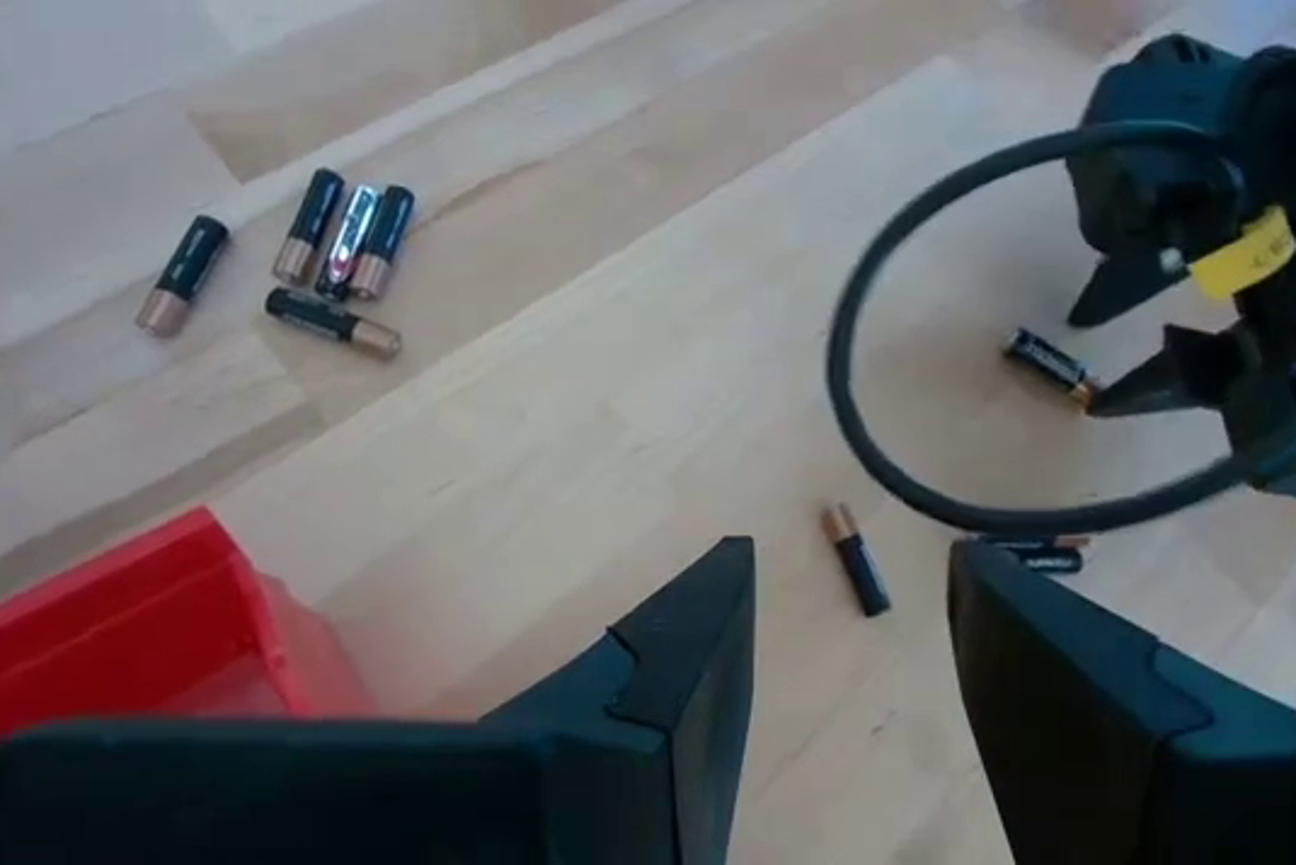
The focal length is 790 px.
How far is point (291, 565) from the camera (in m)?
0.250
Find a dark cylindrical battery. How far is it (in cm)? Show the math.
Pixel: (163, 311)
Opposite edges: (152, 334), (213, 218)
Size in the image = sqrt((213 - 152)^2 + (334 - 218)^2) = 131 px
True size ≈ 4.3 cm
Depth = focal length * true size / size in the image = 790 * 4.3 / 131 = 25.9 cm
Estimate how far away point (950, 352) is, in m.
0.329
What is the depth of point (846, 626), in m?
0.287
